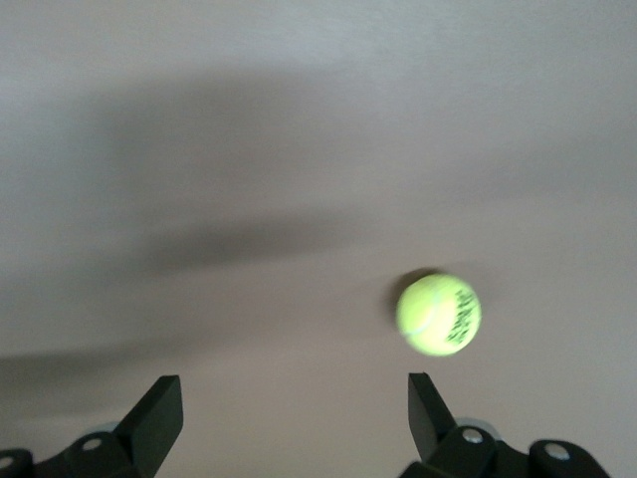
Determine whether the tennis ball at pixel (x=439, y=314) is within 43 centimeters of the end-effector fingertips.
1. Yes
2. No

1

